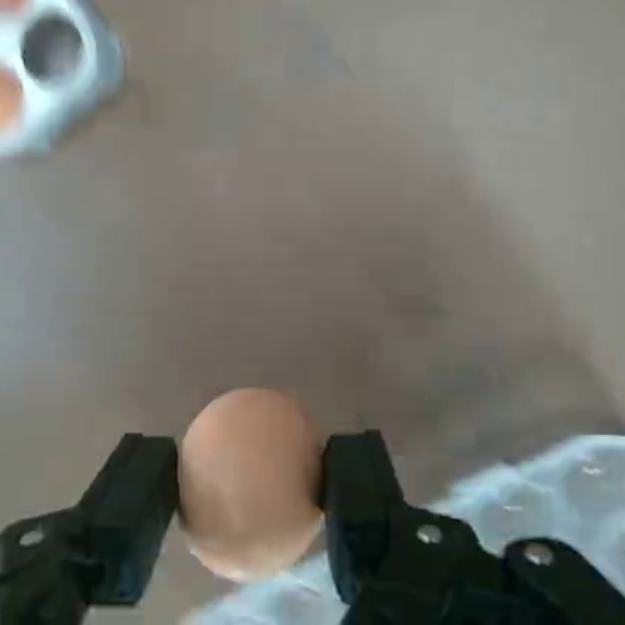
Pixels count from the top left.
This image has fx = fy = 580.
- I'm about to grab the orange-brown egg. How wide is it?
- 0.031 metres.
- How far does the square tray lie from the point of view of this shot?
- 0.317 metres.
